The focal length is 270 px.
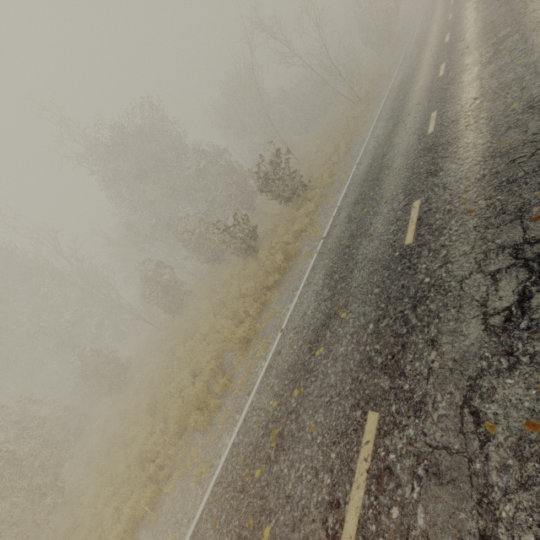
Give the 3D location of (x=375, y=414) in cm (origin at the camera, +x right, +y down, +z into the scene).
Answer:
(149, 206, 384)

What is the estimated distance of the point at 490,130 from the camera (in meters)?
6.13

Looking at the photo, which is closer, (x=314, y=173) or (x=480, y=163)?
(x=480, y=163)

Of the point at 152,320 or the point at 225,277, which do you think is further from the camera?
the point at 152,320

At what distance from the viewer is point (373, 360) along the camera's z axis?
446 cm

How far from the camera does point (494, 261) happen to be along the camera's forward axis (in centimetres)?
398

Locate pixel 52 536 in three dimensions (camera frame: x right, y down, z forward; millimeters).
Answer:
(-8355, 10237, 10383)

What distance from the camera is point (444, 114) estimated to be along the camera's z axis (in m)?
8.47

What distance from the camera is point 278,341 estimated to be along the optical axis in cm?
744

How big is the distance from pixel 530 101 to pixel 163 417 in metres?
13.9

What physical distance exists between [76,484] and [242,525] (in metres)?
14.1

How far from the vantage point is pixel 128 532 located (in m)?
7.36

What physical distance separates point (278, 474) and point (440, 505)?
8.45 feet

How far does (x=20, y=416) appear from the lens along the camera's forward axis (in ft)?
53.9

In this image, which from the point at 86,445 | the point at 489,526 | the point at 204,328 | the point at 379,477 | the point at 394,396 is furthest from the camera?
the point at 86,445

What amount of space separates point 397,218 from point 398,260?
1551 mm

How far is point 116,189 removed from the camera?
72.0ft

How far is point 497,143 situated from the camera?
568 cm

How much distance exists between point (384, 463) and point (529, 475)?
55.6 inches

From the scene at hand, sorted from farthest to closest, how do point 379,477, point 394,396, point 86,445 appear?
point 86,445 → point 394,396 → point 379,477

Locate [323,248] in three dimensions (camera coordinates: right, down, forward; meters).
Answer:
(1.81, -0.73, 9.12)
